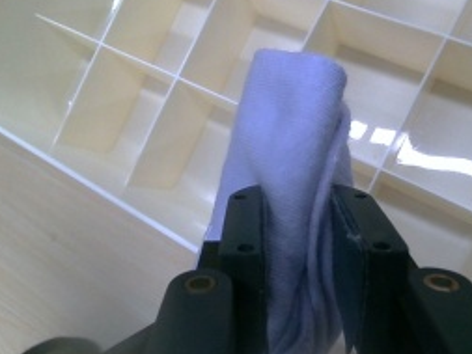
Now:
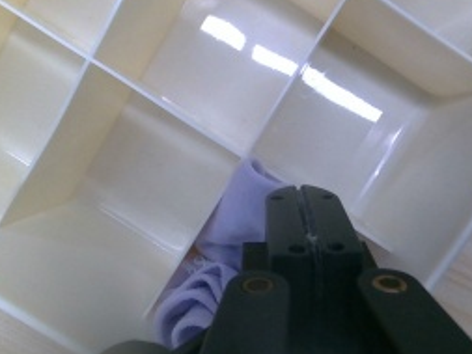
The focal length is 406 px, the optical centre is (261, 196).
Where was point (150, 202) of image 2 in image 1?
hidden
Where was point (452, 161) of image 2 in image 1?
out of view
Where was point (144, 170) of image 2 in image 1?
hidden
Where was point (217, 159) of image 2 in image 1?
hidden
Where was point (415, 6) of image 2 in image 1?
out of view
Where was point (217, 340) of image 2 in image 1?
on the gripper
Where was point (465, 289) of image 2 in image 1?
out of view
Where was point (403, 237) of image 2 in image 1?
out of view
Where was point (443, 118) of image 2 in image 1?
out of view
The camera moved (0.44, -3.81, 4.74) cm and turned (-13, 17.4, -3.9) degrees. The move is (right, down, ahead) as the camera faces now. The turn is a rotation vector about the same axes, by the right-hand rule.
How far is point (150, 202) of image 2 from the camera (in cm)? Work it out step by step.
In image 1: hidden, so can't triangulate
Estimated depth ≈ 18.2 cm
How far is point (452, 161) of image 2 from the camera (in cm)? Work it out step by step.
In image 1: out of view, so can't triangulate
Estimated depth ≈ 13.1 cm
